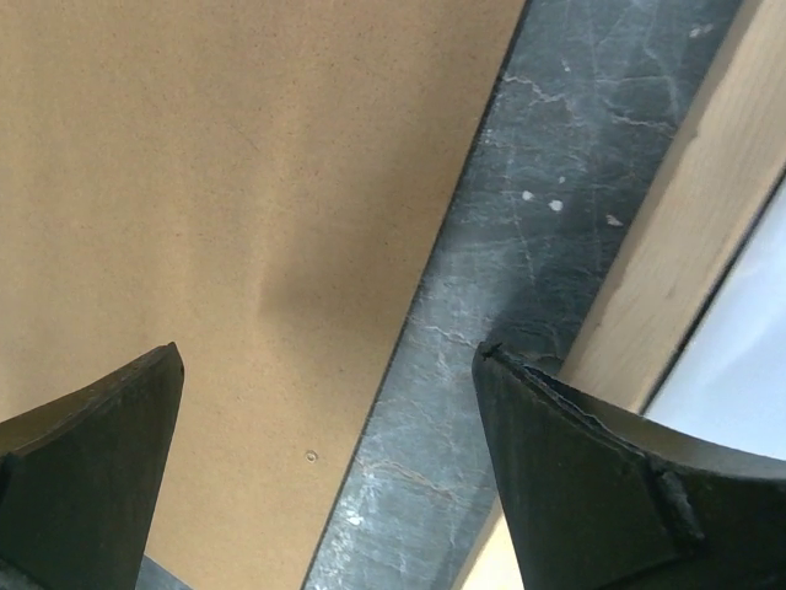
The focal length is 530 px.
Q1. What's the forward offset of the light wooden frame rail from the fingertips along the tool axis? (in centimeters)
A1. 0.9 centimeters

Q2. For alignment with the light wooden frame rail, is a rightward move of the end effector required?
A2. yes

